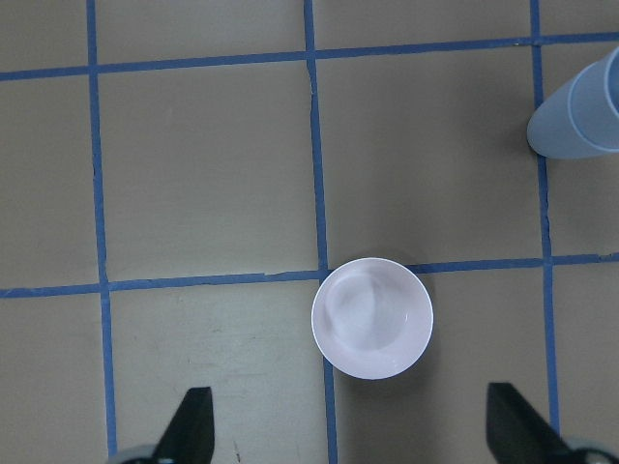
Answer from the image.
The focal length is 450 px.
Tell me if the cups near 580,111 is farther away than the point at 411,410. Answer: No
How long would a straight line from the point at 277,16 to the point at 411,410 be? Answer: Approx. 17.9 inches
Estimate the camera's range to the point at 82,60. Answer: Approx. 19.5 inches
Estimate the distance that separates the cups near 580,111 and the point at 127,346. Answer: Approx. 19.7 inches
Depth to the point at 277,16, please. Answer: Approx. 19.3 inches
